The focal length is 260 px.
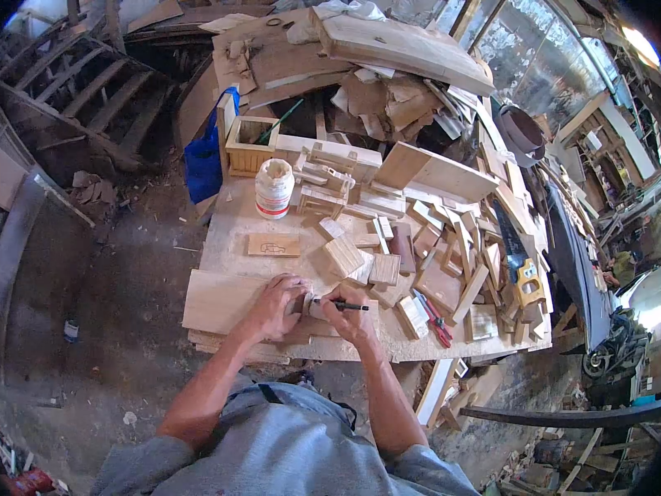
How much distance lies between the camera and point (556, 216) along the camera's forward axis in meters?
1.68

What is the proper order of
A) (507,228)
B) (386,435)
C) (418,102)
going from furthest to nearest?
(418,102)
(507,228)
(386,435)

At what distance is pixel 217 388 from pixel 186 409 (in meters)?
0.06

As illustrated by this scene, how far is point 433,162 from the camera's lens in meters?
0.65

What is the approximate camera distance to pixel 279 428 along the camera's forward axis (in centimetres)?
28.9

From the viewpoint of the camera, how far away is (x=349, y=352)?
19.76 inches

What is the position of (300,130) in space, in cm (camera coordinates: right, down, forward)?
(-12.8, -52.6, 104.9)

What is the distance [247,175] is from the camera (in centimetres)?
57.8

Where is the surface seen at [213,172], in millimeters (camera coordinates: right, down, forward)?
(-342, -225, 668)

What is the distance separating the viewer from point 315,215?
596mm

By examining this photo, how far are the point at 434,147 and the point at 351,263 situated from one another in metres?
1.01

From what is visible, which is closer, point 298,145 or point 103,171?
point 298,145

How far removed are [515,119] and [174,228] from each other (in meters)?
2.14

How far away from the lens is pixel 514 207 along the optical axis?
2.493ft

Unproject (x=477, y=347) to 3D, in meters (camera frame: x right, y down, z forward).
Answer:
(0.405, 0.266, 0.572)

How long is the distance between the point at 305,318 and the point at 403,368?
1281 millimetres

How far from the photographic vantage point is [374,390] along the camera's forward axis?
38.4 cm

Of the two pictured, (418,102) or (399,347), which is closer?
(399,347)

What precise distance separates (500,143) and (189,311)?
138.0 centimetres

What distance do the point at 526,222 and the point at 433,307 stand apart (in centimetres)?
56.9

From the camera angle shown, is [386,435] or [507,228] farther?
[507,228]

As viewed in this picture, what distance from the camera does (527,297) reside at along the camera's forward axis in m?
0.50

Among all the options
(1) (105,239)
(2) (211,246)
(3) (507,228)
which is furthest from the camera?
(1) (105,239)
